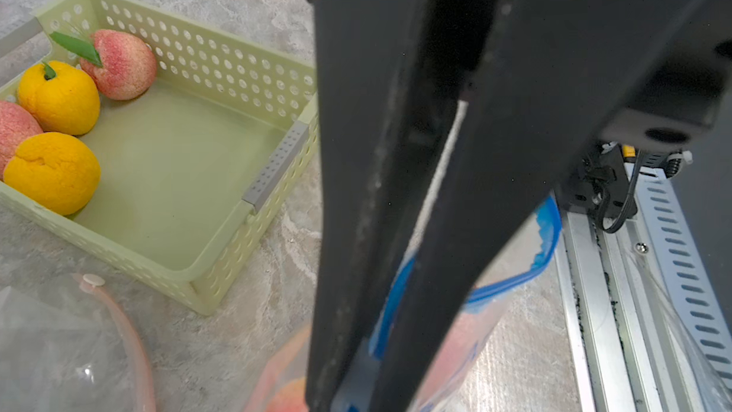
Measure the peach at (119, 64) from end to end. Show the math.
Real span ≈ 6.2 cm
Edge pixels: (105, 95), (134, 35)
Span in the image = sqrt((134 - 105)^2 + (95 - 35)^2) = 67 px
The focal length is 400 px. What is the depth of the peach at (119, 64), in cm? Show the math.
Distance from the camera = focal length * real span / span in the image = 400 * 6.2 / 67 = 37.0 cm
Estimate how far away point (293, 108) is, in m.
0.39
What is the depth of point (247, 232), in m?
0.30
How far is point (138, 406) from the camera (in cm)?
26.6
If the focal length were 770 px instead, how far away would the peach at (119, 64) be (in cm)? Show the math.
Distance from the camera = focal length * real span / span in the image = 770 * 6.2 / 67 = 71.3 cm
